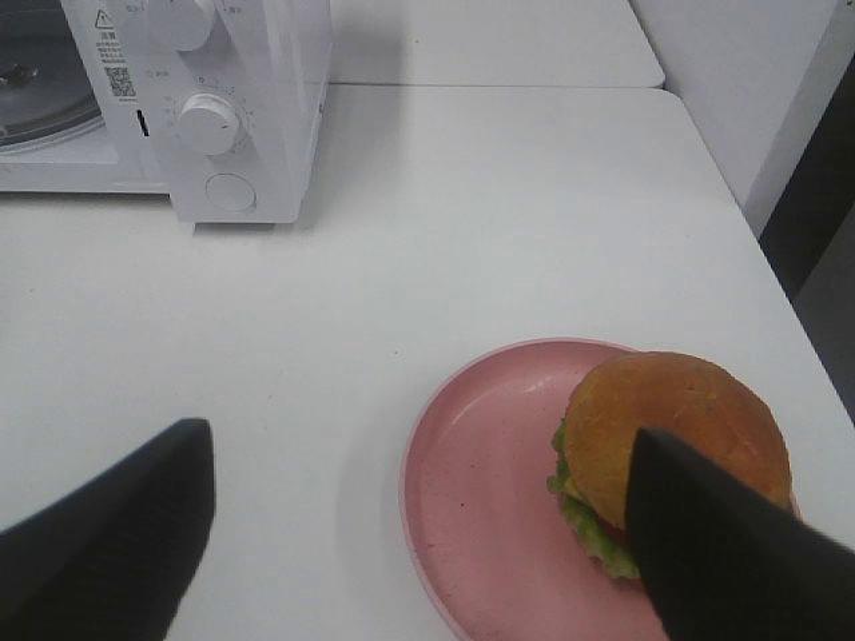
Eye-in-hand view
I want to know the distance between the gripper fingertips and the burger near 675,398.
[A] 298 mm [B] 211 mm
B

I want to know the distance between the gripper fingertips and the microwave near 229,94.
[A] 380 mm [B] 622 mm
A

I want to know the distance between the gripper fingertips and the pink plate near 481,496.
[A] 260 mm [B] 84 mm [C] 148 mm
A

